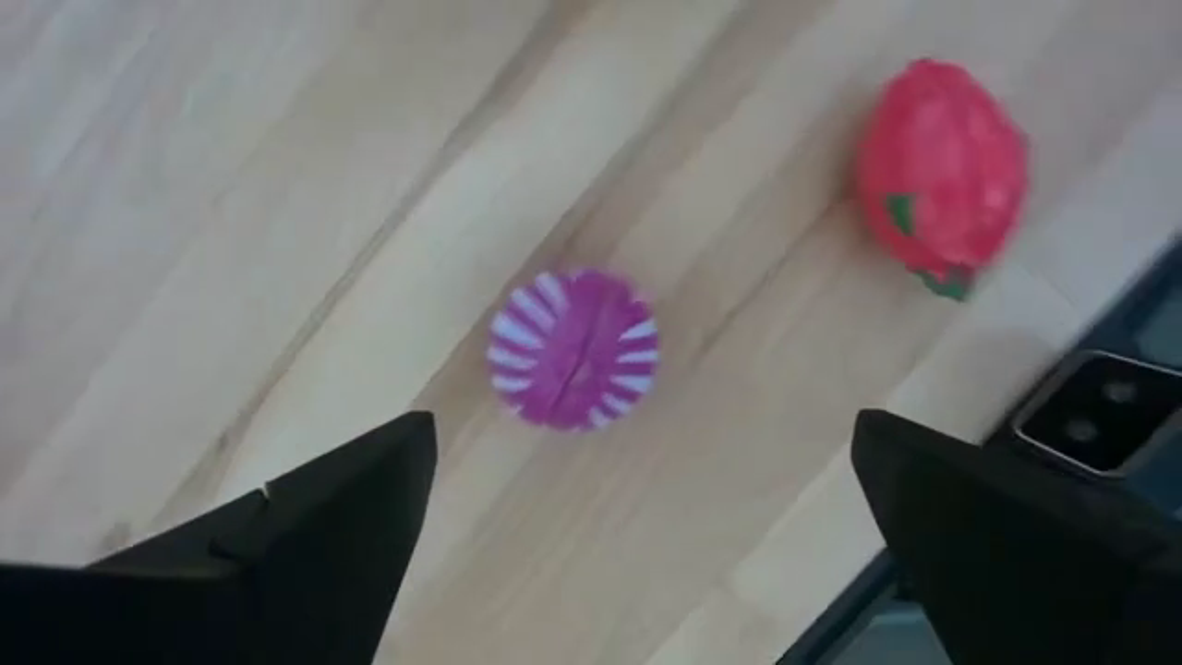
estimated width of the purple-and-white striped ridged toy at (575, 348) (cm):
5
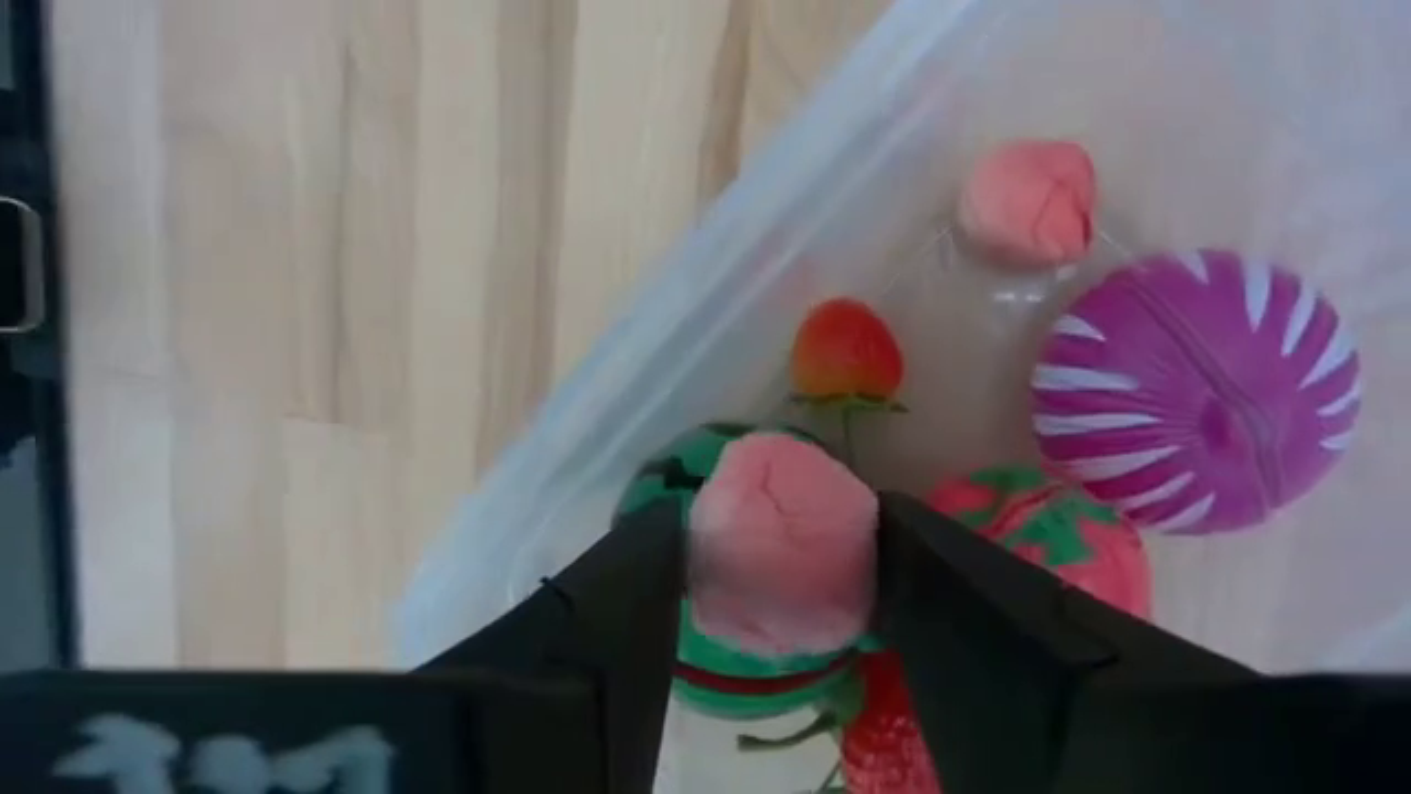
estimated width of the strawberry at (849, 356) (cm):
2
